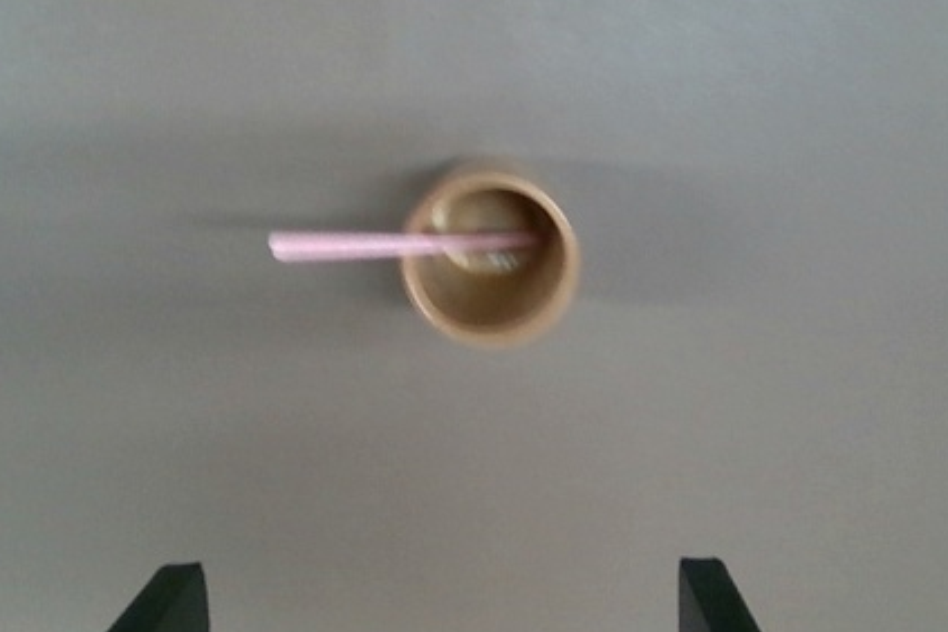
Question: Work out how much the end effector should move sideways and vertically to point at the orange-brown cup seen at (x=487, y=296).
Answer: Right by 0.6 cm, then up by 0.6 cm

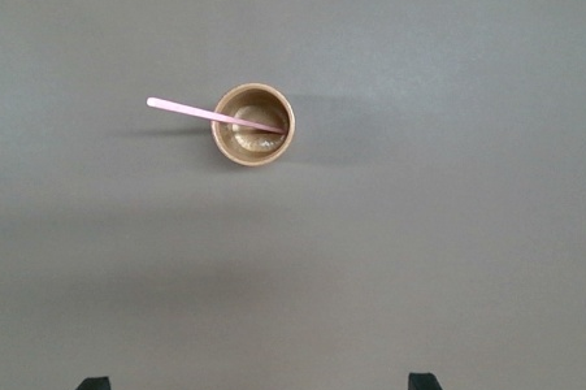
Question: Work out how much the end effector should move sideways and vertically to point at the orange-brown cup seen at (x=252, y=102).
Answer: Left by 3.2 cm, then up by 12.4 cm

